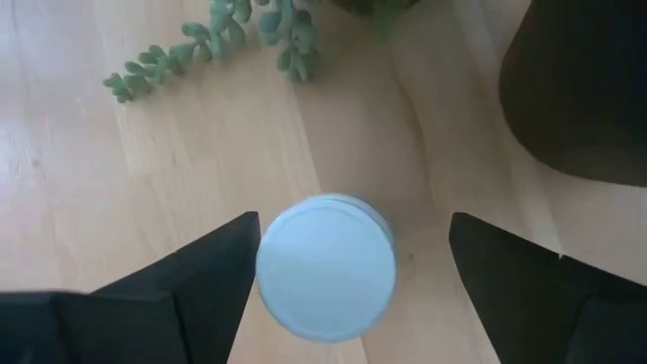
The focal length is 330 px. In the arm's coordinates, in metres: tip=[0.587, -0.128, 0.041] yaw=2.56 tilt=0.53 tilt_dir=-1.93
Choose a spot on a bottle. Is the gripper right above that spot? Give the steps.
Bottle: at (326, 265)
Going straight down, the gripper lands at: (354, 237)
Error right in the image ~ -0.005 m
Error up in the image ~ -0.006 m
Image right, in the arm's axes = (cos(yaw), sin(yaw)) = (cos(2.56), sin(2.56)) = (-0.836, 0.549)
Image up, in the arm's axes = (-sin(yaw), cos(yaw)) = (-0.549, -0.836)
Move = error right * image right + error up * image up = -0.005 * (-0.836, 0.549) + (-0.006) * (-0.549, -0.836) = (0.007, 0.002) m
Target = tip + move = (0.587, -0.128) + (0.007, 0.002) = (0.594, -0.126) m
Distance to move = sqrt(0.007**2 + 0.002**2) = 0.007 m
Lined up (within 0.02 m)? 0.007 < 0.02, so yes
